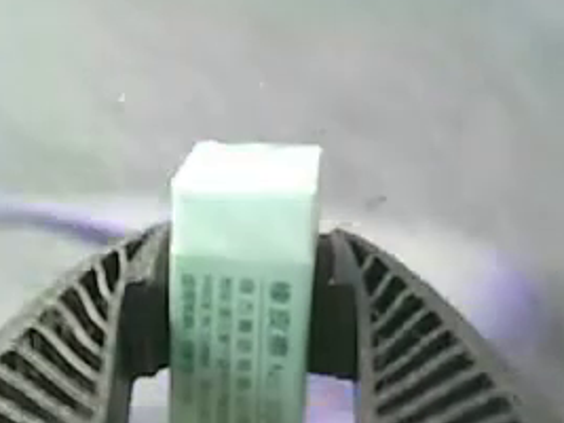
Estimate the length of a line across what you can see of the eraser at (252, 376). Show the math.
Physical size ≈ 1.7 cm
Edge pixels: (171, 374), (304, 378)
Size in the image = sqrt((304 - 171)^2 + (378 - 374)^2) = 133 px
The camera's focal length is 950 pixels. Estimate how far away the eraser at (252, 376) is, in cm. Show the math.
Depth = focal length * physical size / size in the image = 950 * 1.7 / 133 = 12.1 cm
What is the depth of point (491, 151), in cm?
41.0
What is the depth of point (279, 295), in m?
0.12
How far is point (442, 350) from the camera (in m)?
0.11
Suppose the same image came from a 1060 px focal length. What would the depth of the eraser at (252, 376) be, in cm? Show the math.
Depth = focal length * physical size / size in the image = 1060 * 1.7 / 133 = 13.5 cm
